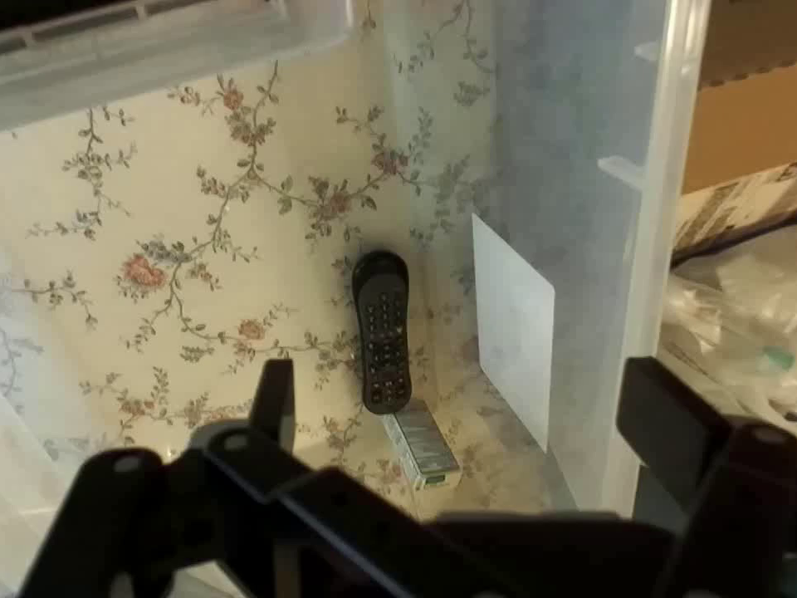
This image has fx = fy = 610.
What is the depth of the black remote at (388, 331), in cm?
57.1
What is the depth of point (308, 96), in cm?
46.0
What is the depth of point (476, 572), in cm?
7.4
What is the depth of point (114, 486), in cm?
10.0
